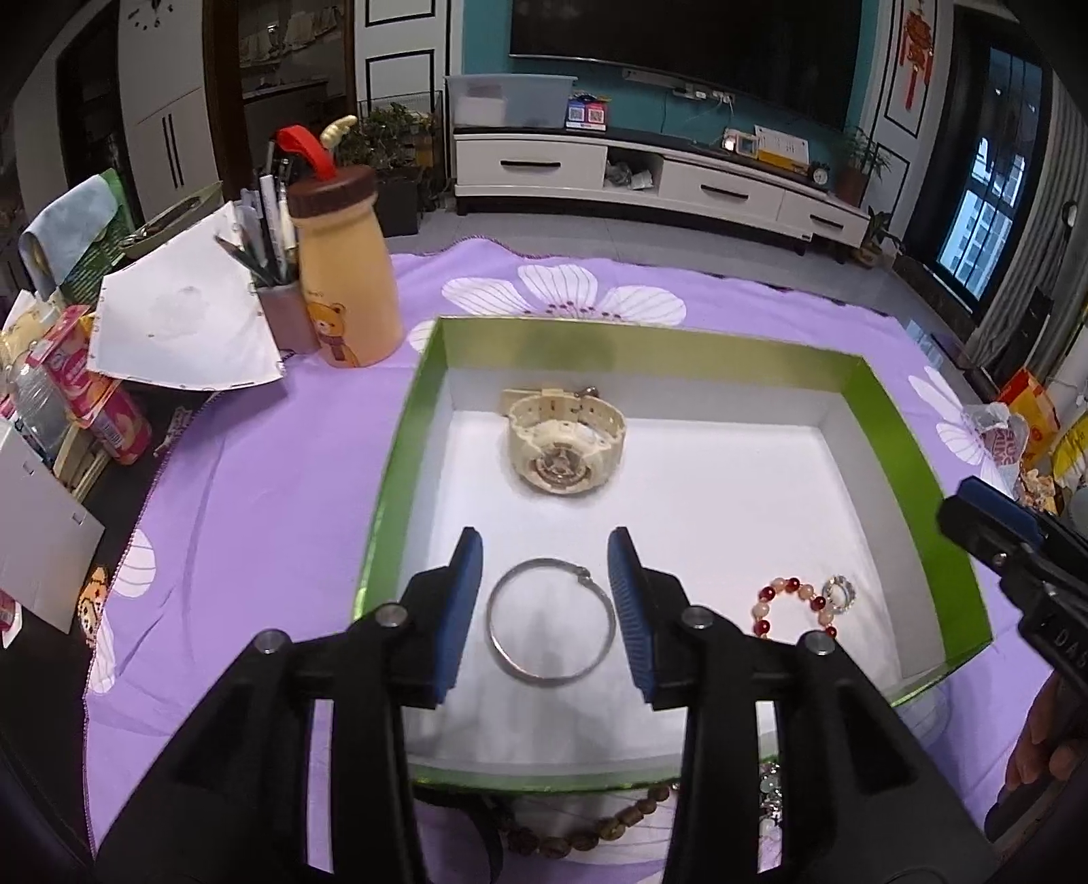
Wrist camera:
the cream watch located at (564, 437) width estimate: 60 mm
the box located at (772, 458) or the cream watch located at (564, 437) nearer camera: The cream watch
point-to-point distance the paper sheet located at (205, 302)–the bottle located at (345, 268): 135 mm
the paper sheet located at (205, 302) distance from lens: 236 mm
